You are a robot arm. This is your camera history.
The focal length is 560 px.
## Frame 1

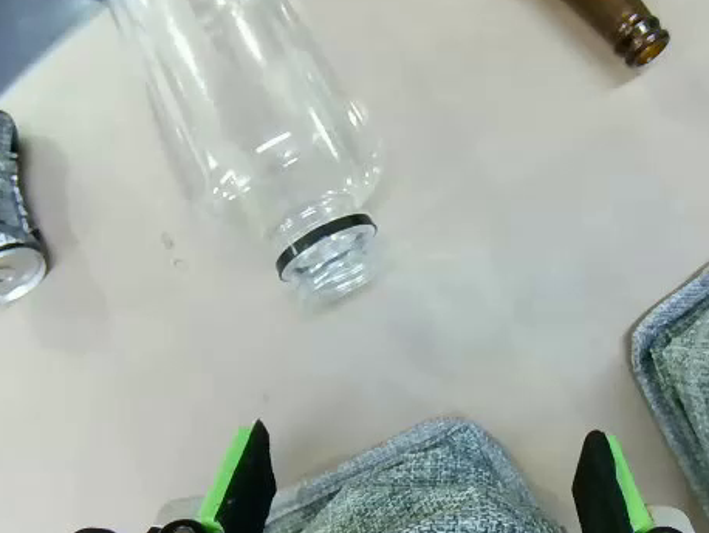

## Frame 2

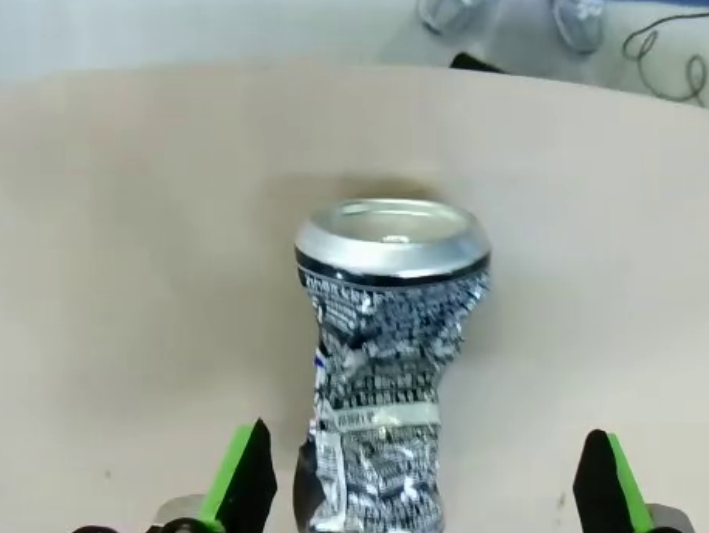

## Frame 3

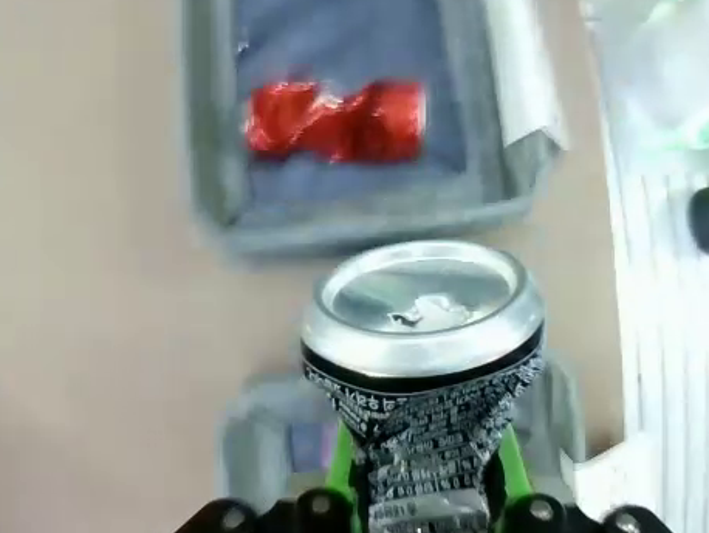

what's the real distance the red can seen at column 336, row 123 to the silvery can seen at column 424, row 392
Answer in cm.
30.6 cm
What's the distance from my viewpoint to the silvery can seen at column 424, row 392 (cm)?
10.5 cm
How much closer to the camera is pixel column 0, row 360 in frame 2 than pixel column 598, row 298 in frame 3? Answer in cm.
23.1 cm
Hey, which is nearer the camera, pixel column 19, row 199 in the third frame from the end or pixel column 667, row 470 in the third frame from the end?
pixel column 667, row 470 in the third frame from the end
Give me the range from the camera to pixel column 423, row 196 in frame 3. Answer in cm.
40.6 cm
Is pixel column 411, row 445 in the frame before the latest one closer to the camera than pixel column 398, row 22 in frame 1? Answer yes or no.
yes
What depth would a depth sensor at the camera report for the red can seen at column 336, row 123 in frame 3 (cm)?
38.4 cm
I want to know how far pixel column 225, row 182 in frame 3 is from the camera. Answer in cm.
39.7 cm
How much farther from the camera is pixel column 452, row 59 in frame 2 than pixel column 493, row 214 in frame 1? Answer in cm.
64.5 cm
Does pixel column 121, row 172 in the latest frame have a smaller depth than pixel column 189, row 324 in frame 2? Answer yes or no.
no
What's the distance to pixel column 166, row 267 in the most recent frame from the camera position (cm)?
42.4 cm
